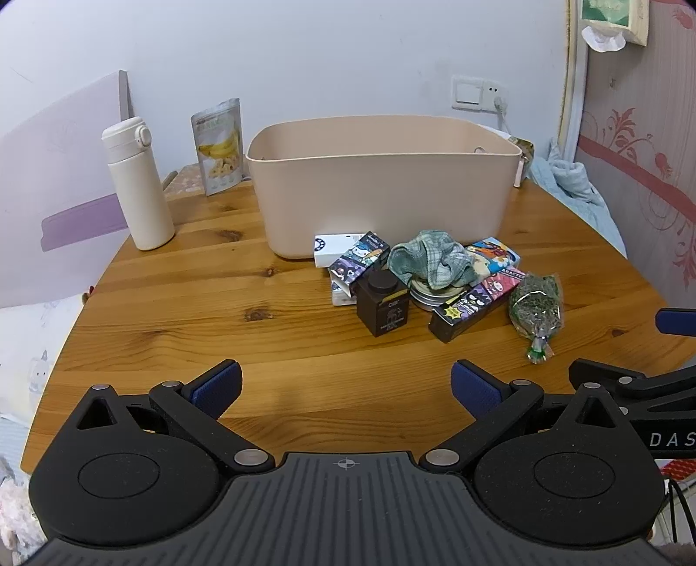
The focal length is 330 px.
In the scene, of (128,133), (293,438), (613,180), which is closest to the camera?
(293,438)

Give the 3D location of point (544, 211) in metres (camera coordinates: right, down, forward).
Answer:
(0.314, -0.115, 0.437)

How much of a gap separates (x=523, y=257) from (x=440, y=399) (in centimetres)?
22.2

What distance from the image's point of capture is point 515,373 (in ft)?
0.733

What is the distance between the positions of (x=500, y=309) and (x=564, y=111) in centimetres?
86.0

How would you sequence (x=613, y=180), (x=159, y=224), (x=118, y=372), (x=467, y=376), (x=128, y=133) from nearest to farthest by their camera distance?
(x=467, y=376) → (x=118, y=372) → (x=128, y=133) → (x=159, y=224) → (x=613, y=180)

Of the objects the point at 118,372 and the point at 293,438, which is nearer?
the point at 293,438

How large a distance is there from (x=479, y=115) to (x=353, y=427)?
0.827 meters

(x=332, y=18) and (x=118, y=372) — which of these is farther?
(x=332, y=18)

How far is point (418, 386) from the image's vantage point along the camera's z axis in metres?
0.223

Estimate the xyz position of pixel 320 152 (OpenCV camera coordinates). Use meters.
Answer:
(-0.038, -0.192, 0.447)

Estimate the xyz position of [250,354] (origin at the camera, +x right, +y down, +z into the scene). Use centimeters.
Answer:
(-7.8, 5.7, 25.3)

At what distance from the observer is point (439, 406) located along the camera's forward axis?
20.9 centimetres

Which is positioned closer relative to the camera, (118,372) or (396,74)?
(118,372)

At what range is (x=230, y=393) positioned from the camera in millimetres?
124

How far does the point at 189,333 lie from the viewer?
0.271 meters

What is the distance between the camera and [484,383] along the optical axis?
0.354 ft

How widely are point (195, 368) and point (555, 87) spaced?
1.071 meters

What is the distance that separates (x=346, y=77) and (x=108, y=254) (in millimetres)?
721

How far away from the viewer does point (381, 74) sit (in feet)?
2.088

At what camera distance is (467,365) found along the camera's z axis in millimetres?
130

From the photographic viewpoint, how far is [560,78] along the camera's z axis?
65.2 centimetres

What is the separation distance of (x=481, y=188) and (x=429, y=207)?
59mm
